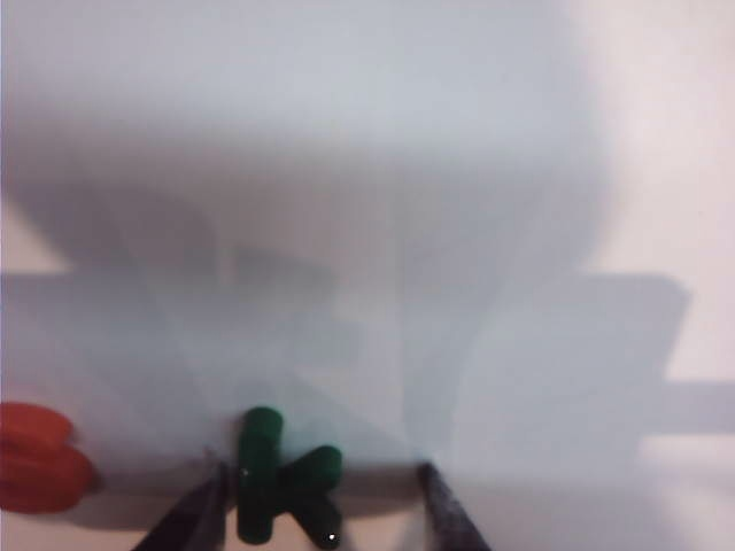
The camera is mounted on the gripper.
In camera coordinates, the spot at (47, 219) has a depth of 0.071 m.
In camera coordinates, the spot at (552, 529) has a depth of 0.108 m.
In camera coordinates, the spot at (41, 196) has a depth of 0.070 m.
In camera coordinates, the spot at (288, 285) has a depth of 0.077 m.
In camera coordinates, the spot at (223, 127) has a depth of 0.066 m.
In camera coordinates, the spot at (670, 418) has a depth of 0.093 m.
